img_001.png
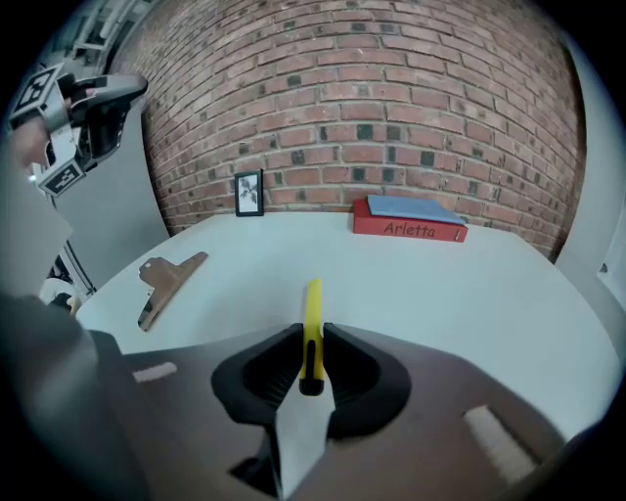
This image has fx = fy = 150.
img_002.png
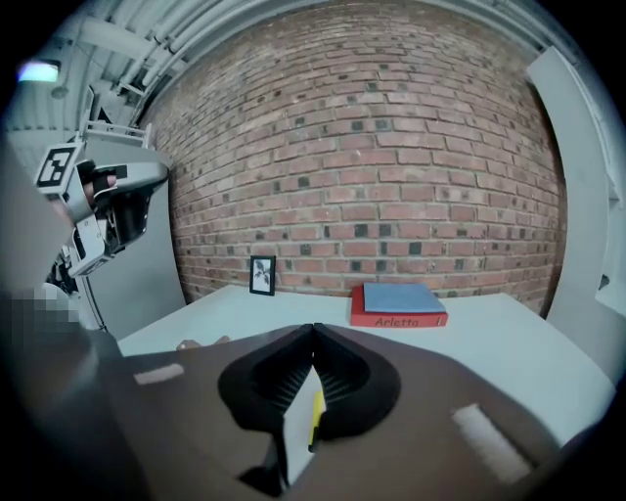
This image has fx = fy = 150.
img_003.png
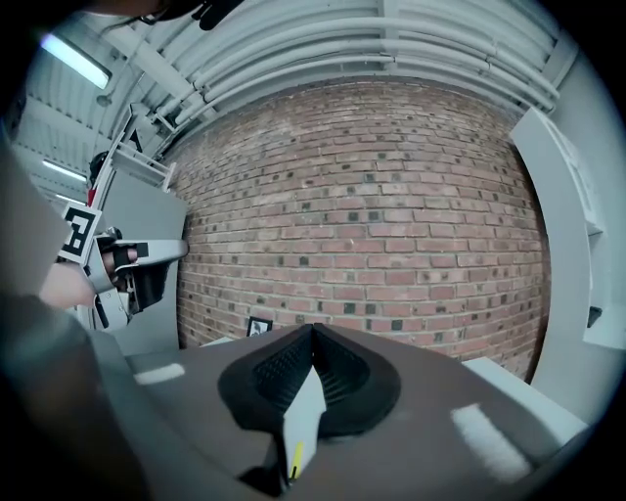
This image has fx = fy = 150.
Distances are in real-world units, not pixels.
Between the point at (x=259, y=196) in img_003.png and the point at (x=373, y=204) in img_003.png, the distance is fifty-four centimetres.
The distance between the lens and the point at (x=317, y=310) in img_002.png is forty-four centimetres.
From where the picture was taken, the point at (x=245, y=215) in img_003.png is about seventy centimetres away.
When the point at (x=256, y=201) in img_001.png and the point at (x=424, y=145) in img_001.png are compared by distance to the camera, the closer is the point at (x=424, y=145) in img_001.png.
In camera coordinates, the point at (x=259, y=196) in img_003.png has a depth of seventy centimetres.
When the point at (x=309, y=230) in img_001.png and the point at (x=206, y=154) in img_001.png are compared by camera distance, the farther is the point at (x=206, y=154) in img_001.png.
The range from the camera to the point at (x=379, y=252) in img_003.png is fifty-three centimetres.
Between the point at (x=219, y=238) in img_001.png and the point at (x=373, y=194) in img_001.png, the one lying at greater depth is the point at (x=373, y=194) in img_001.png.
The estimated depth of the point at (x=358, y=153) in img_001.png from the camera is thirty-six centimetres.
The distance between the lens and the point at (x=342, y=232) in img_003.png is fifty-seven centimetres.
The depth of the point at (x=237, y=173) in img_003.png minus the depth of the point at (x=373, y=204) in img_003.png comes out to twenty-one centimetres.
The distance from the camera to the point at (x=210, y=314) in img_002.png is forty-one centimetres.
